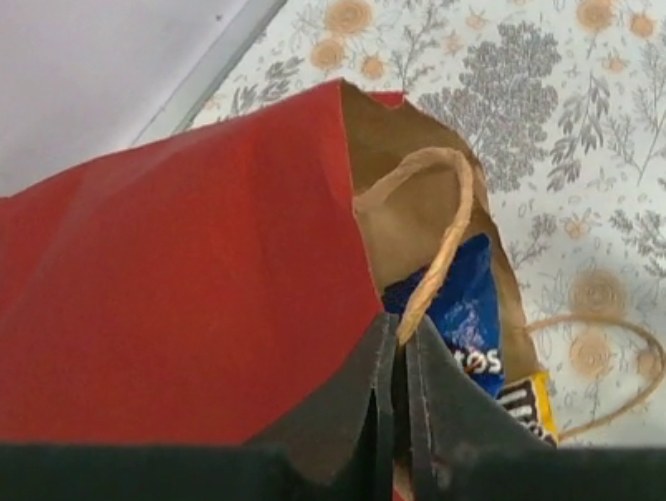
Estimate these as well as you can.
Seen from the camera, of point (519, 196) and point (310, 452) the further one is point (519, 196).
Seen from the camera, of point (265, 251) and point (222, 70) the further one is point (222, 70).
Seen from the camera, of point (77, 276) and point (522, 130) the further one is point (522, 130).
